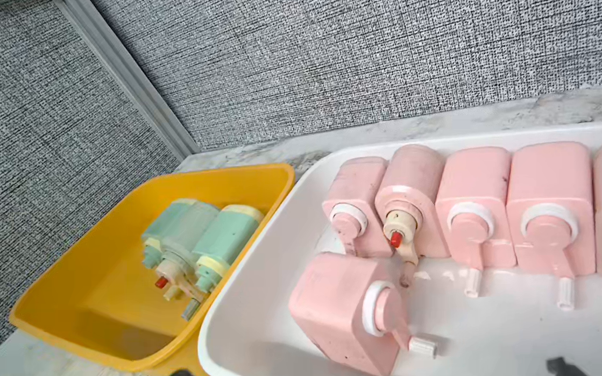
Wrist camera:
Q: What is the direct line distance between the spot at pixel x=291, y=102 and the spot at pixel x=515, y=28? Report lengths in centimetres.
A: 41.7 centimetres
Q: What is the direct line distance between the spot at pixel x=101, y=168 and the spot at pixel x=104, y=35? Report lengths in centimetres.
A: 25.8 centimetres
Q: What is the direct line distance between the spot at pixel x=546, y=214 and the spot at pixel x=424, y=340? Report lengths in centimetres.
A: 12.4 centimetres
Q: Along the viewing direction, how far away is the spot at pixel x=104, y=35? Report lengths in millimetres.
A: 846 millimetres
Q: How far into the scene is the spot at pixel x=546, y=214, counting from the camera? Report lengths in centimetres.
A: 21.7 centimetres
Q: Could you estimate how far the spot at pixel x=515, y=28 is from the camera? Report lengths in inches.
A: 17.2 inches
